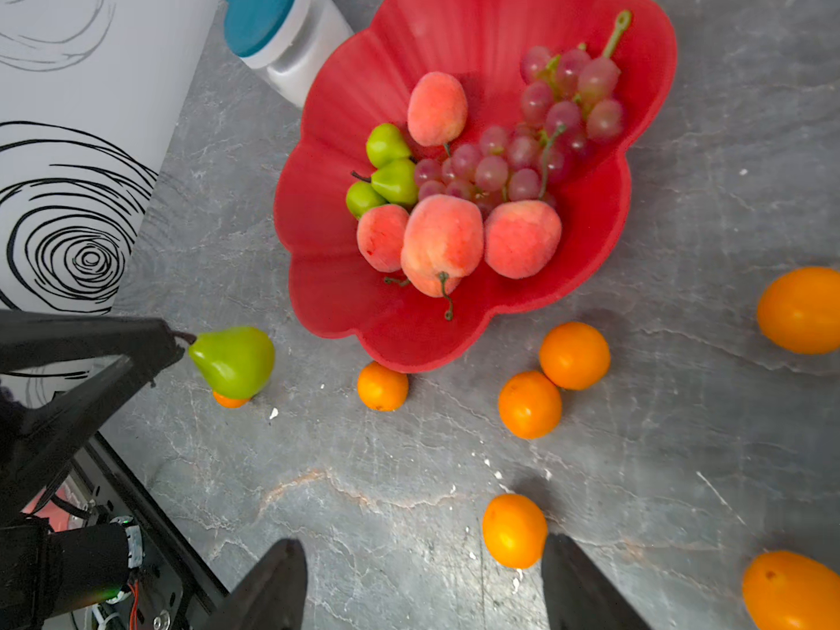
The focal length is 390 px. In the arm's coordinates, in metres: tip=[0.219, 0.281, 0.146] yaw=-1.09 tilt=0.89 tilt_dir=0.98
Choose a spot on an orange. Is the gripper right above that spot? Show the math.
Orange: pixel (806, 609)
Spot straight below the gripper: (547, 498)
Offset right in the image: about 0.092 m
Offset up in the image: about -0.028 m
Image right, in the arm's axes = (cos(yaw), sin(yaw)) = (cos(-1.09), sin(-1.09)) = (0.462, -0.887)
Image up, in the arm's axes = (-sin(yaw), cos(yaw)) = (0.887, 0.462)
Move = offset right * image right + offset up * image up = 0.092 * (0.462, -0.887) + (-0.028) * (0.887, 0.462) = (0.018, -0.095) m
Target = tip + move = (0.219, 0.281) + (0.018, -0.095) = (0.237, 0.186) m
Distance to move = sqrt(0.018^2 + (-0.095)^2) = 0.097 m
Lined up (within 0.02 m)? 0.097 >= 0.02, so no
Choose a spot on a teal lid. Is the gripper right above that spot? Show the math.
Teal lid: pixel (247, 22)
Spot straight below the gripper: (547, 498)
Offset right in the image: about -0.177 m
Offset up in the image: about 0.328 m
Image right, in the arm's axes = (cos(yaw), sin(yaw)) = (cos(-1.09), sin(-1.09)) = (0.462, -0.887)
Image up, in the arm's axes = (-sin(yaw), cos(yaw)) = (0.887, 0.462)
Move = offset right * image right + offset up * image up = -0.177 * (0.462, -0.887) + 0.328 * (0.887, 0.462) = (0.209, 0.309) m
Target = tip + move = (0.219, 0.281) + (0.209, 0.309) = (0.428, 0.590) m
Distance to move = sqrt(0.209^2 + 0.309^2) = 0.373 m
Lined up (within 0.02 m)? 0.373 >= 0.02, so no
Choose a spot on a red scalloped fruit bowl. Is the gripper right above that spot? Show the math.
Red scalloped fruit bowl: pixel (466, 34)
Spot straight below the gripper: (547, 498)
Offset right in the image: about -0.019 m
Offset up in the image: about 0.279 m
Image right, in the arm's axes = (cos(yaw), sin(yaw)) = (cos(-1.09), sin(-1.09)) = (0.462, -0.887)
Image up, in the arm's axes = (-sin(yaw), cos(yaw)) = (0.887, 0.462)
Move = offset right * image right + offset up * image up = -0.019 * (0.462, -0.887) + 0.279 * (0.887, 0.462) = (0.239, 0.146) m
Target = tip + move = (0.219, 0.281) + (0.239, 0.146) = (0.458, 0.427) m
Distance to move = sqrt(0.239^2 + 0.146^2) = 0.280 m
Lined up (within 0.02 m)? 0.280 >= 0.02, so no
